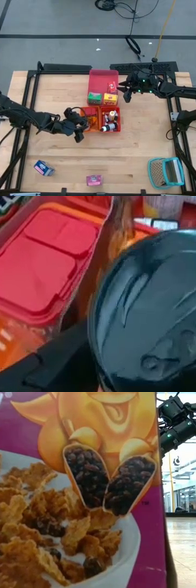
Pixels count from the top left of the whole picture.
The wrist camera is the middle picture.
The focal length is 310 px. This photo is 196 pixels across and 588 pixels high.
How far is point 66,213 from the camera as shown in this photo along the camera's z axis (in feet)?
0.569

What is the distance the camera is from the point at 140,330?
0.073m

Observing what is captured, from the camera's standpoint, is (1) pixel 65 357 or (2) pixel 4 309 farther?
(2) pixel 4 309

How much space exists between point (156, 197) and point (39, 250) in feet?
0.377

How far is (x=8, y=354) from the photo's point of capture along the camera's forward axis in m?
0.205

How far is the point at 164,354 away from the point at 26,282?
0.098m

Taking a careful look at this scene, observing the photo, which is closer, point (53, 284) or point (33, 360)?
point (33, 360)

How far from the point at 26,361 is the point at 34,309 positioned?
72mm

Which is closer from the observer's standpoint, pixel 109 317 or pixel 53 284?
pixel 109 317

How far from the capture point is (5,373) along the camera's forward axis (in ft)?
0.230

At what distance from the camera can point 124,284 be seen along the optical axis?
78mm

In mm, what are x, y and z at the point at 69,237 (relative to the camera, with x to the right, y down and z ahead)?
(-14, -29, 164)

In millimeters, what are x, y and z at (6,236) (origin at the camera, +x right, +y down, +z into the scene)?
(-55, -35, 198)

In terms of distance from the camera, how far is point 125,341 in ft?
0.239

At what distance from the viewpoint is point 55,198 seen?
0.716ft

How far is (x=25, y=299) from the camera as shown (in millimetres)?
149

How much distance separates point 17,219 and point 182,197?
0.414ft
